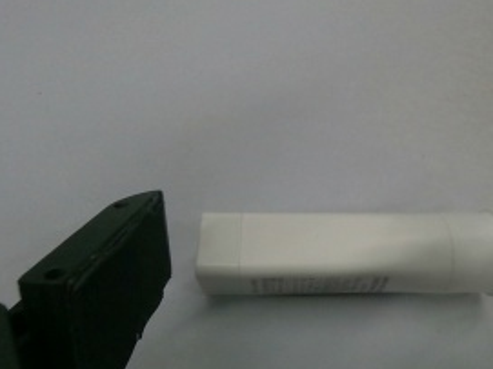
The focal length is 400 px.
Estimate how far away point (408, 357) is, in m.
0.117
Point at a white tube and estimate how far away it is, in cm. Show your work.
Position in the image: (348, 255)
Edge pixels: (353, 213), (353, 291)
Size in the image = 291 - 213 = 78 px
Physical size ≈ 2.4 cm
Distance from the camera = focal length * physical size / size in the image = 400 * 2.4 / 78 = 12.3 cm
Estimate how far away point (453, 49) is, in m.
0.198
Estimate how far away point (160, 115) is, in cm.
15.9
